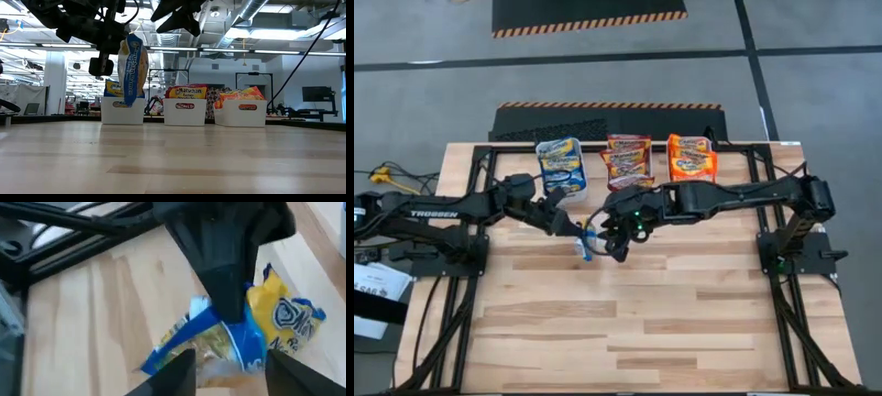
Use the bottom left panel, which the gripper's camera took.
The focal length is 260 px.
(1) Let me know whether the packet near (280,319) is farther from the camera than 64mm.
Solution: Yes.
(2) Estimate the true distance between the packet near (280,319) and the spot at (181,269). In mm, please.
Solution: Straight line: 300mm.
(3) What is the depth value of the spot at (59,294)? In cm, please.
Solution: I'd say 52.5cm.
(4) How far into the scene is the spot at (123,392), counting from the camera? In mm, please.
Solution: It's roughly 368mm from the lens.
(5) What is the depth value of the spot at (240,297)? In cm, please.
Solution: Roughly 14.8cm from the viewpoint.
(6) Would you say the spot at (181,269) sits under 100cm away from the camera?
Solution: Yes.
